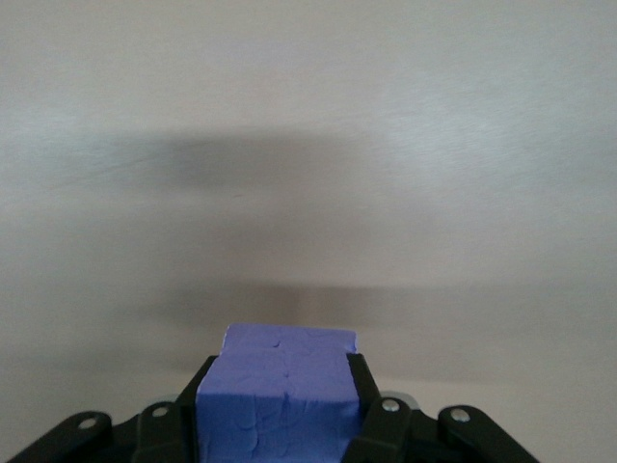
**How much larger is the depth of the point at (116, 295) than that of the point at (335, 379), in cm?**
roughly 11.9 centimetres

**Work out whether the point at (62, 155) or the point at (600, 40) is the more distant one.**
the point at (62, 155)

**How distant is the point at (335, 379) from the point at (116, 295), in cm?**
roughly 18.0 centimetres

